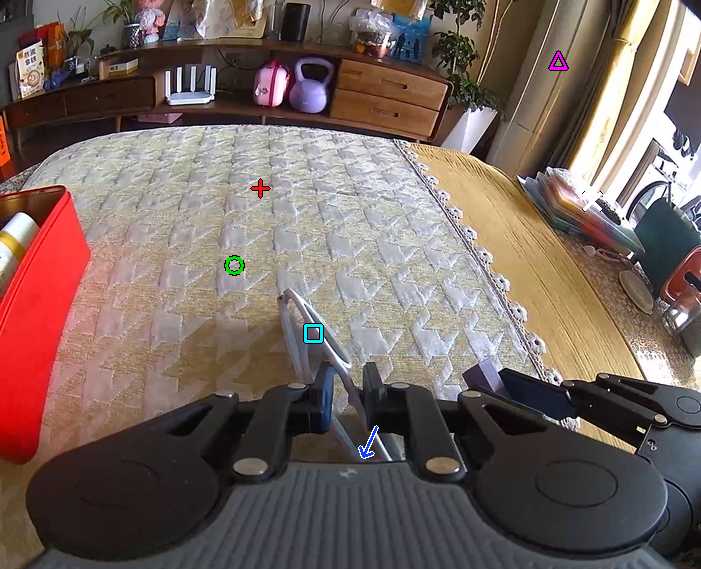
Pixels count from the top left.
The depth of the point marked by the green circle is 8.9 inches.
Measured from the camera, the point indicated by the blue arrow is 6.1 inches away.
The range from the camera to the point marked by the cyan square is 6.6 inches.
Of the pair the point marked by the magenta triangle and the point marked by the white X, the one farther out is the point marked by the magenta triangle.
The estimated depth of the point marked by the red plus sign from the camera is 11.7 inches.
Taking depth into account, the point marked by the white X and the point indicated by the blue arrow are 19.9 inches apart.
